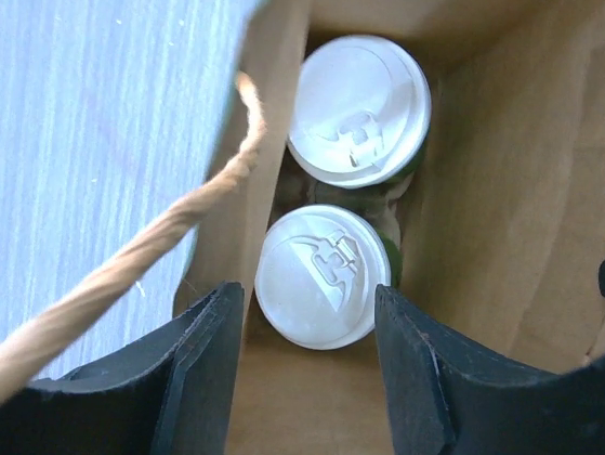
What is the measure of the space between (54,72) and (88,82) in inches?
1.49

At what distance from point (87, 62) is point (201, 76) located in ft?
0.391

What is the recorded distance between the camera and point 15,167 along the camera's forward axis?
17.44 inches

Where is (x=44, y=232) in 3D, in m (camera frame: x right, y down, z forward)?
(-0.264, 0.005, 0.442)

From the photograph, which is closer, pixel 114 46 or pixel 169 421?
pixel 169 421

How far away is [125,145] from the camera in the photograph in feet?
1.384

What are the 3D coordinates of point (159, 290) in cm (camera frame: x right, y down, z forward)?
(-14.1, 6.3, 42.4)

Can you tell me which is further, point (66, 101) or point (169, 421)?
point (66, 101)

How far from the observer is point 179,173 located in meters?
0.415

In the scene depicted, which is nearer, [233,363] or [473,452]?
[473,452]

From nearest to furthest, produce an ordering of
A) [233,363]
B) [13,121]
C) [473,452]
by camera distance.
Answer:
[473,452], [233,363], [13,121]

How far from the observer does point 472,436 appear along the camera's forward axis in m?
0.059

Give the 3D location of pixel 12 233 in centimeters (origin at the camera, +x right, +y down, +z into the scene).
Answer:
(-30.1, 0.6, 44.8)

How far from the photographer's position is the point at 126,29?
0.415 m

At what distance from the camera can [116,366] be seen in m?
0.077

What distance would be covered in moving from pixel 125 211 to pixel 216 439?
358 mm

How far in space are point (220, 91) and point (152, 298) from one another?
0.212 metres

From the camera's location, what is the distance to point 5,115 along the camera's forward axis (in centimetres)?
44.2

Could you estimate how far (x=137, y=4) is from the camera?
412 millimetres

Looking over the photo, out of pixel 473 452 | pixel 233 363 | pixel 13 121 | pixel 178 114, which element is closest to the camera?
pixel 473 452

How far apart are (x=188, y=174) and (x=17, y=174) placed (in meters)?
0.185

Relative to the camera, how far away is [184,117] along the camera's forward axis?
411 millimetres

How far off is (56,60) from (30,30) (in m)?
0.040
